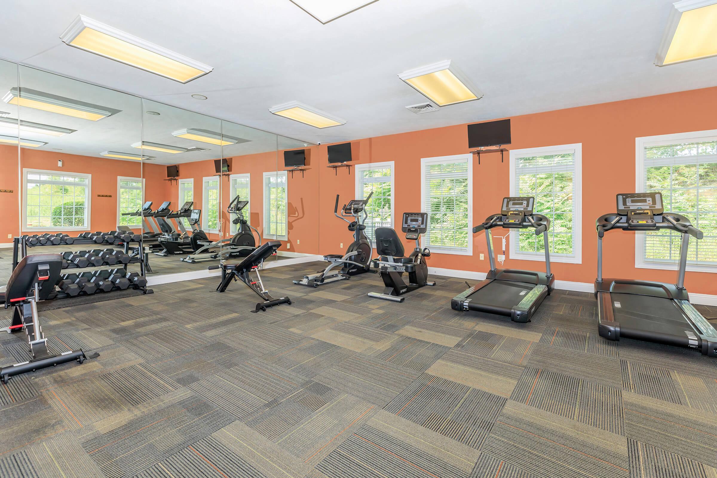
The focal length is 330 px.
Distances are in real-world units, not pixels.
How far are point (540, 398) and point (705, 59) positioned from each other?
411 cm

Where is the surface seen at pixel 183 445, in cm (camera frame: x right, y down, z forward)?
(-90, 106, 170)

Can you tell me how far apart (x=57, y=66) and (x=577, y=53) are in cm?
581

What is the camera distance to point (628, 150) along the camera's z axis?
477cm

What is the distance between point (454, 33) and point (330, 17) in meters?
1.20

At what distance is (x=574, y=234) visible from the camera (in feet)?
17.1

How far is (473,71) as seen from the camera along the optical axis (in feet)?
12.9

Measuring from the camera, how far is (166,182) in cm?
543

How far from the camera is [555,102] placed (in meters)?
4.95

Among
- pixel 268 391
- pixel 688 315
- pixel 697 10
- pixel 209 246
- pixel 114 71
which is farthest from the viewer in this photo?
pixel 209 246

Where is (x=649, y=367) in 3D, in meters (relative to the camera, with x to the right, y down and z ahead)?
(2.28, 1.01, 2.61)

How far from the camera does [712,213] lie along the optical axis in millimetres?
4348

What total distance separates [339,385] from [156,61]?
3.88 metres

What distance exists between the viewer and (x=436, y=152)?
6430 mm

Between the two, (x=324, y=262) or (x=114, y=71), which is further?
(x=324, y=262)

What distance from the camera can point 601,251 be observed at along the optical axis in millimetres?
4152

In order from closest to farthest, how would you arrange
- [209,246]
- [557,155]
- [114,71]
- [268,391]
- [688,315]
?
[268,391] → [688,315] → [114,71] → [557,155] → [209,246]

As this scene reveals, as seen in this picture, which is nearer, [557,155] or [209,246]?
[557,155]

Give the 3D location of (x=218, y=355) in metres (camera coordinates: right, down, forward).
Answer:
(-1.18, 0.98, 2.80)

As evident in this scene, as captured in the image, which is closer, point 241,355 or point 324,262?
point 241,355

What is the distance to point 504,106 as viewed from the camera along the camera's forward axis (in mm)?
5164

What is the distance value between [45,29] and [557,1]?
4.54 metres

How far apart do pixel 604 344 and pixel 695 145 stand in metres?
3.40
